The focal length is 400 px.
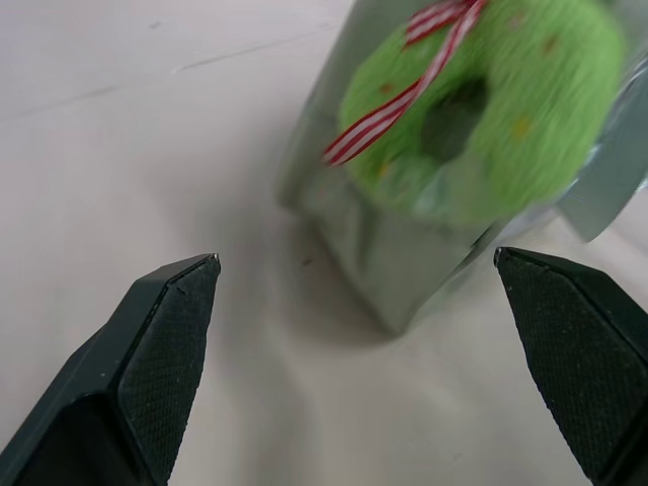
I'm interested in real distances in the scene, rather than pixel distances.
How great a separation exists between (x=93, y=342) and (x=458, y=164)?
0.09 meters

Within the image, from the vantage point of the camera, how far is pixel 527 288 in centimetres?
9.0

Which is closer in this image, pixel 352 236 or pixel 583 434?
pixel 583 434

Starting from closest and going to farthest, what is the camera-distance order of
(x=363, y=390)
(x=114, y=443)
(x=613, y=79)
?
1. (x=114, y=443)
2. (x=613, y=79)
3. (x=363, y=390)

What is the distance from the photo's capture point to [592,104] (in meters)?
0.09

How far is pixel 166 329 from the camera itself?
0.07 m

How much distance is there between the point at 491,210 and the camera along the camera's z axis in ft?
0.33

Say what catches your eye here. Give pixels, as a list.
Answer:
- red-and-white striped cord (438,67)

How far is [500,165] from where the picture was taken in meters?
0.10

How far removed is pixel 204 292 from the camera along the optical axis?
0.09 m

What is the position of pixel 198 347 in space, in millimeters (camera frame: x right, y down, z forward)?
(-27, 23, 84)

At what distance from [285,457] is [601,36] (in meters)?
0.15

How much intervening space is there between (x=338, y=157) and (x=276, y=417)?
9.4 centimetres

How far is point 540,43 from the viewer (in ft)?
0.30

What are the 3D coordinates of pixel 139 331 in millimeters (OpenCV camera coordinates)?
(-31, 15, 64)

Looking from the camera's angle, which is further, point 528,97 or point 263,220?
point 263,220

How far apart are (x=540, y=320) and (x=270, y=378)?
0.334 ft

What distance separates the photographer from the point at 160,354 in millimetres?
67
